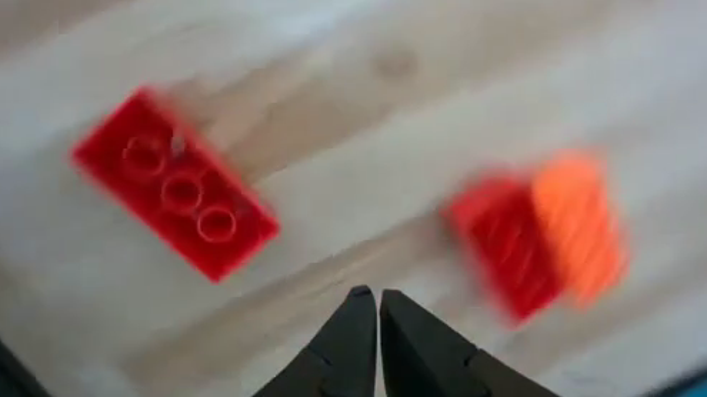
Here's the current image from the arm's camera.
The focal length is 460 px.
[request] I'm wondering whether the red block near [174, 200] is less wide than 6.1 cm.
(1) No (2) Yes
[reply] 2
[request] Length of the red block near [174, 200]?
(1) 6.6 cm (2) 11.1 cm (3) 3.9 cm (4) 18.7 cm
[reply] 1
